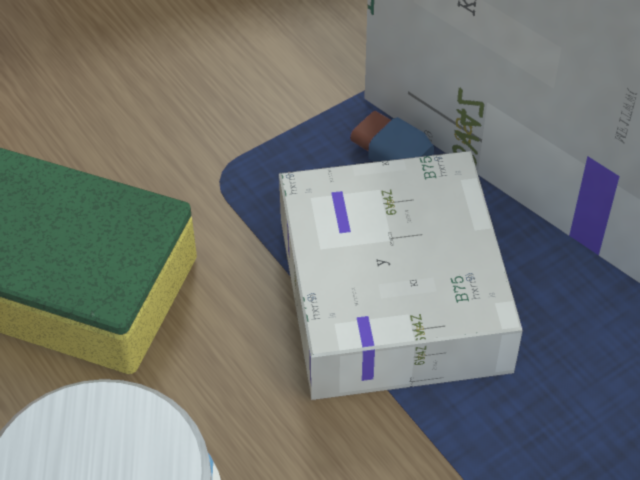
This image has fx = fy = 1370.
* **range the box at (x=396, y=275) to the plug at (x=390, y=139) (meters):** 0.076
* **point-to-point distance the spot at pixel (x=477, y=478)–the spot at pixel (x=138, y=196) (meters):** 0.150
* **the spot at pixel (x=477, y=478) depth (from camera) (meters):** 0.443
